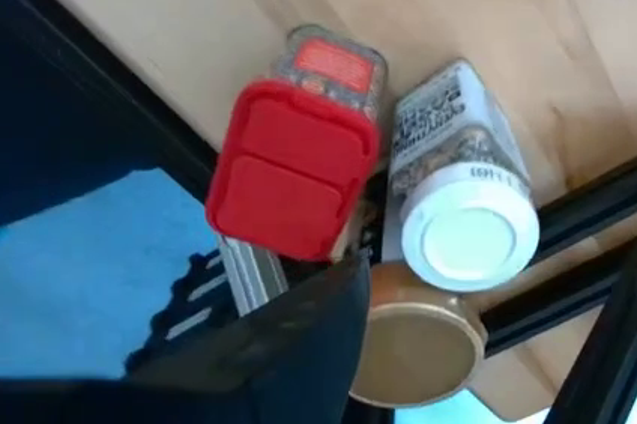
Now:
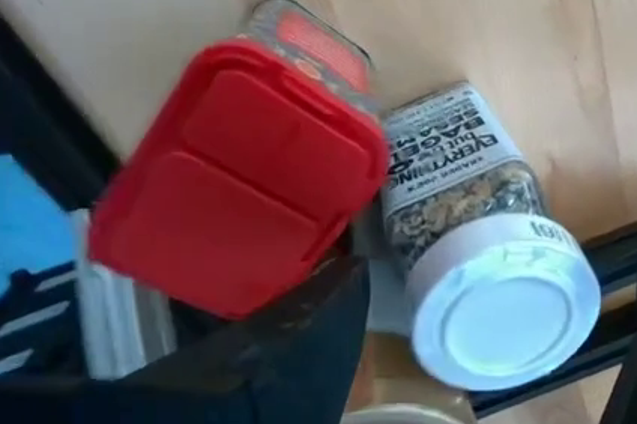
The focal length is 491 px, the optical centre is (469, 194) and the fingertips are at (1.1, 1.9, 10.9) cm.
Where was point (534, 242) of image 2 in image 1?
[470, 182]
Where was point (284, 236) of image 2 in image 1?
[321, 201]
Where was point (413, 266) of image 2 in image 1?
[402, 210]
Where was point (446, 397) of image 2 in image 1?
[445, 298]
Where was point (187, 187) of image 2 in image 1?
[253, 177]
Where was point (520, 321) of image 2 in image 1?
[476, 237]
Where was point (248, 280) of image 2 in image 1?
[306, 234]
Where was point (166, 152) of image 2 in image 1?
[237, 157]
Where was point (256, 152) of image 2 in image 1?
[288, 149]
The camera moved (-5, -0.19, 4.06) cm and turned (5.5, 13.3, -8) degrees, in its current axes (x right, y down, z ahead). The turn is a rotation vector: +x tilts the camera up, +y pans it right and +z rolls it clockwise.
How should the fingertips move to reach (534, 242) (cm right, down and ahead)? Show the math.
In image 1: (470, 182)
Lens distortion: small
With the camera's turn undone = (470, 182) rotated by (-5.5, -13.3, 8) degrees = (353, 222)
Disparity in x = 353 - 534 = -181 px
Pixels from centre = 353 - 469 = -116 px
Depth = (focal length × move right - pixels from centre × move ahead) / disparity = (491 × (-5) - (-116) × 4.06) / (-181) = (-2455 - (-470.96)) / (-181) = -1984.04 / (-181) = 11.0 cm
Right of the camera = (x - centre x) × depth / focal length = (534 - 469) × 11.0 / 491 = 1.5 cm
Down from the camera = (y - centre y) × depth / focal length = (242 - 194) × 11.0 / 491 = 1.1 cm
Offset = (right, down, depth) - fingertips = (1.5, 1.1, 11.0) - (1.1, 1.9, 10.9) = (0.4, -0.8, 0.1) cm
If I closed now, would that point be between the fingertips? yes
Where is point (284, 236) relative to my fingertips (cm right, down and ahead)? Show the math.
In image 1: (321, 201)
Lens distortion: small
With the camera's turn undone = (321, 201) rotated by (-5.5, -13.3, 8) degrees = (181, 220)
Disparity in x = 181 - 284 = -103 px
Pixels from centre = 181 - 469 = -288 px
Depth = (focal length × move right - pixels from centre × move ahead) / disparity = (491 × (-5) - (-288) × 4.06) / (-103) = (-2455 - (-1169.28)) / (-103) = -1285.72 / (-103) = 12.5 cm
Right of the camera = (x - centre x) × depth / focal length = (284 - 469) × 12.5 / 491 = -4.7 cm
Down from the camera = (y - centre y) × depth / focal length = (236 - 194) × 12.5 / 491 = 1.1 cm
Offset = (right, down, depth) - fingertips = (-4.7, 1.1, 12.5) - (1.1, 1.9, 10.9) = (-5.8, -0.8, 1.6) cm
If I closed now, would that point be between the fingertips? no
